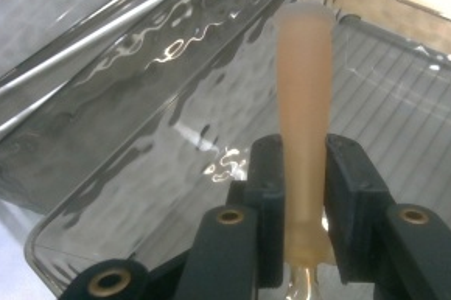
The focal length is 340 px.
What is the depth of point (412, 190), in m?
0.207
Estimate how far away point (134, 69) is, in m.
0.205
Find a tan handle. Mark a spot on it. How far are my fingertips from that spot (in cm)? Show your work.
Where the fingertips would meet: at (300, 160), depth ≈ 11.2 cm
Tan handle: at (304, 153), depth ≈ 8.8 cm
Ahead = object depth - fingertip depth = 8.8 - 11.2 = -2.4 cm
Right of the fingertips ≈ -0.1 cm
Down from the fingertips ≈ -0.3 cm
Total distance = √(ahead² + right² + down²) = √((-2.4)² + (-0.1)² + (-0.3)²) = 2.4 cm
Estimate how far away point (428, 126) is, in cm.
22.7
